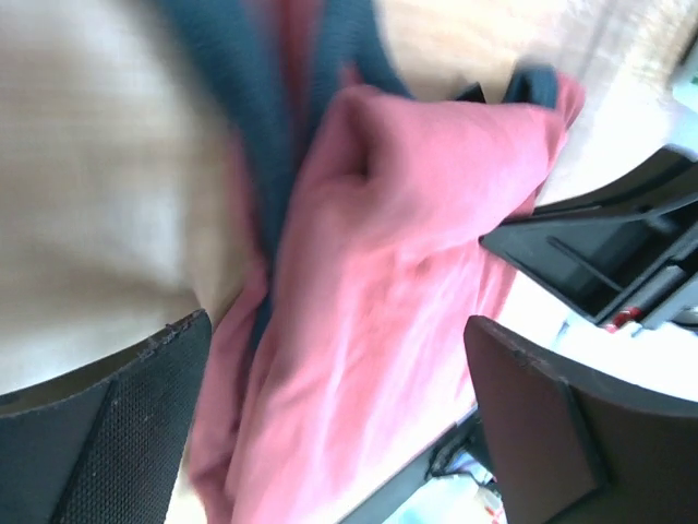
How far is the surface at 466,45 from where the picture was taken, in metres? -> 0.185 metres
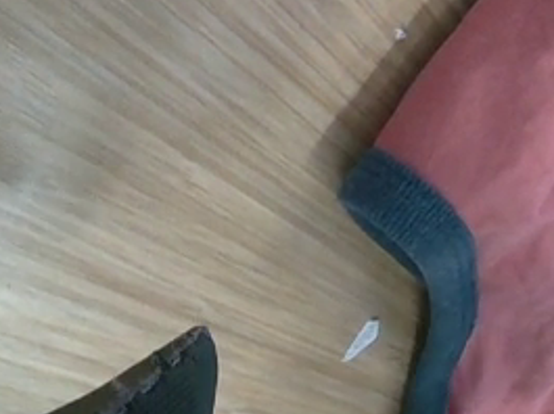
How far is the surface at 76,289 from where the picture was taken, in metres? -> 0.190 metres
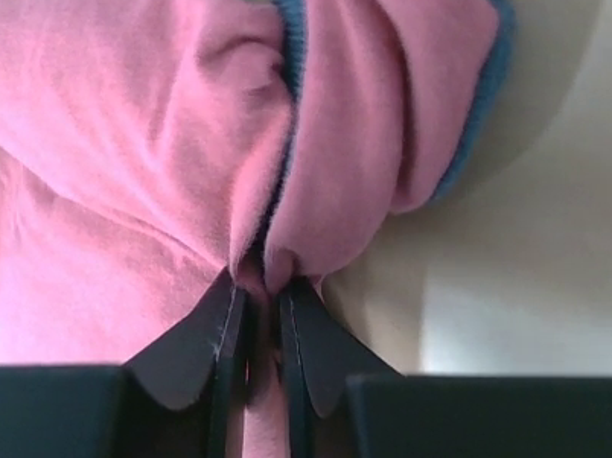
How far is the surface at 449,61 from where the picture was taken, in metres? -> 0.097 metres
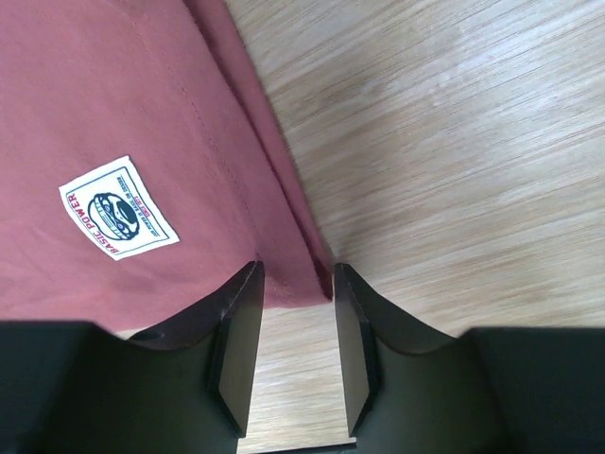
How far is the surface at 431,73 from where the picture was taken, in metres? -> 0.110 metres
